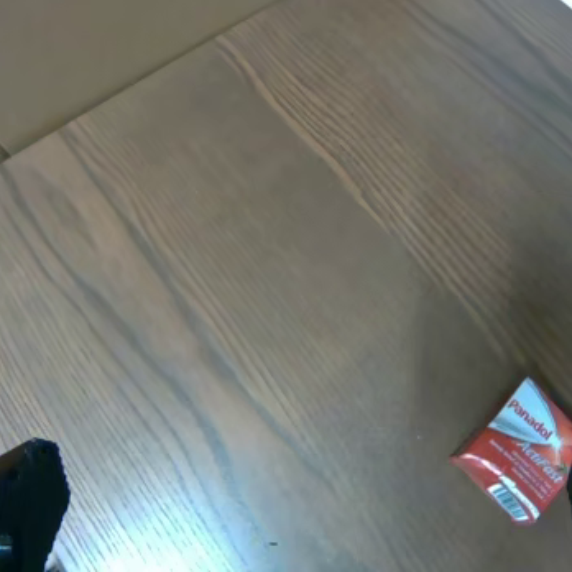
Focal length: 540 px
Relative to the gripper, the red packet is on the right.
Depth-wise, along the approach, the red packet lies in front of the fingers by 22.7 cm.
